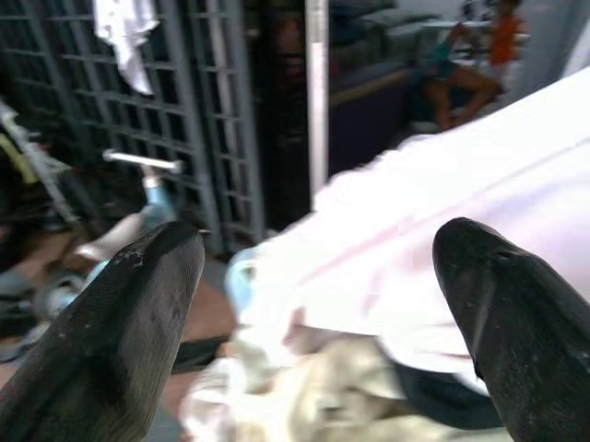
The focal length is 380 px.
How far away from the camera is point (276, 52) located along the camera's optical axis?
1007mm

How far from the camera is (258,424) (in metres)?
0.222

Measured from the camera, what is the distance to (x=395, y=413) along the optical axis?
0.654ft

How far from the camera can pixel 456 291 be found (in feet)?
0.301

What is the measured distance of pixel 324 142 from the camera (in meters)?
1.072

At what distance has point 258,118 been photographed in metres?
1.013

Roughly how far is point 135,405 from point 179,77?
110.2cm

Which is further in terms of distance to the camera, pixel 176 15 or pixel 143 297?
pixel 176 15

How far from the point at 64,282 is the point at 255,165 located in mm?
667

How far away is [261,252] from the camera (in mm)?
351

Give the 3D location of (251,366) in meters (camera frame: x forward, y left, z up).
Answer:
(0.249, 0.031, -0.096)

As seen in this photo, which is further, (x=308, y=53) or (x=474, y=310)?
(x=308, y=53)

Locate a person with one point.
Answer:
(471,79)

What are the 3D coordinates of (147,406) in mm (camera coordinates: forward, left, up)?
(71, 29, -35)

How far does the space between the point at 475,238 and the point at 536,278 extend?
0.021m

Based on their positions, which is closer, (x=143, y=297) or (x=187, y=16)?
(x=143, y=297)

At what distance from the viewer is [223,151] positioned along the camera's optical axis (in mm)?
1138

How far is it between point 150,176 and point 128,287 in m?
1.185
